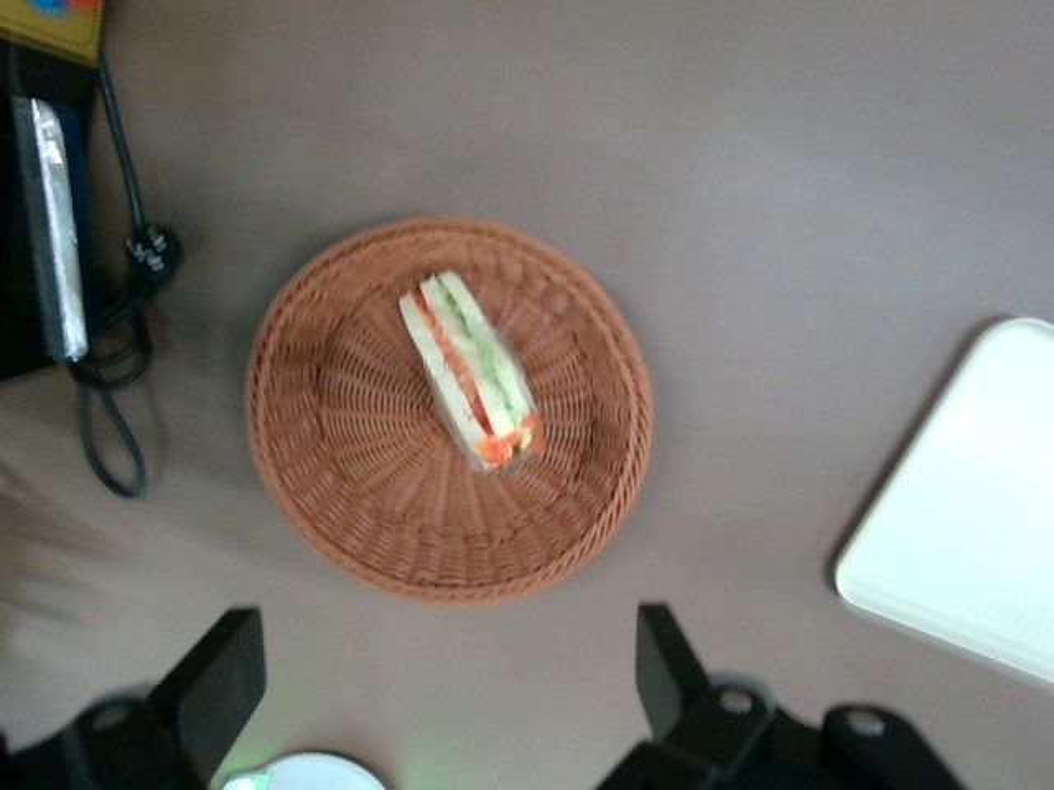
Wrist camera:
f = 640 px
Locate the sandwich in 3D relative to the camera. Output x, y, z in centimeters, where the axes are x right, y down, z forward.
(-3.9, -1.9, 40.2)

